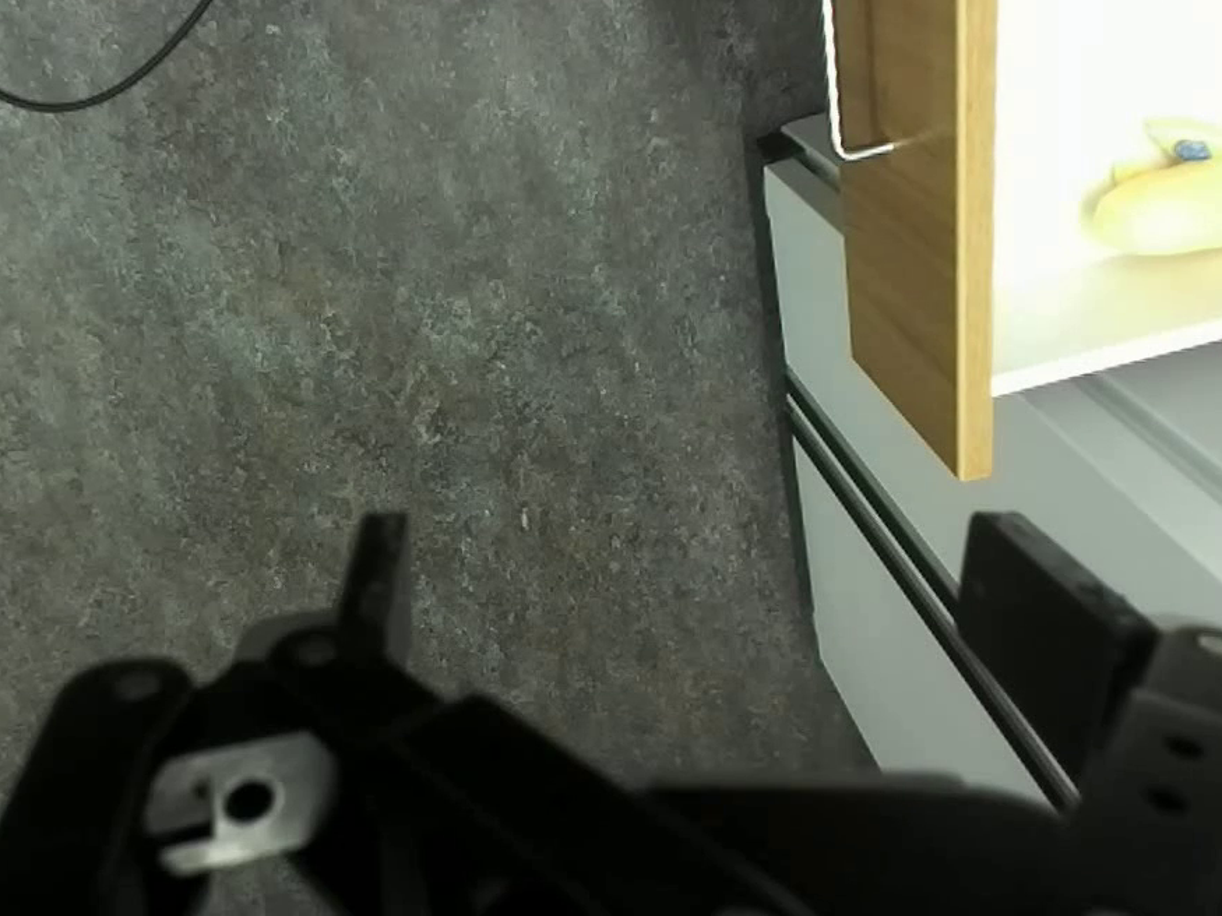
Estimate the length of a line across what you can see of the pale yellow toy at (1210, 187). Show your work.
True span ≈ 7.0 cm
Edge pixels: (1203, 125), (1217, 247)
Span in pixels = √((1217 - 1203)² + (247 - 125)²) = 123 px
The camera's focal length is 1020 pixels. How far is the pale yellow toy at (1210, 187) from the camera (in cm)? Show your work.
Depth = focal length × true span / span in pixels = 1020 × 7.0 / 123 = 58.0 cm
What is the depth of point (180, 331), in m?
1.477
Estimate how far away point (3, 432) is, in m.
1.539
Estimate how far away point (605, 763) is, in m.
2.041
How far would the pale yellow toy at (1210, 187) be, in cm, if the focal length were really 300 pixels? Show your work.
Depth = focal length × true span / span in pixels = 300 × 7.0 / 123 = 17.1 cm
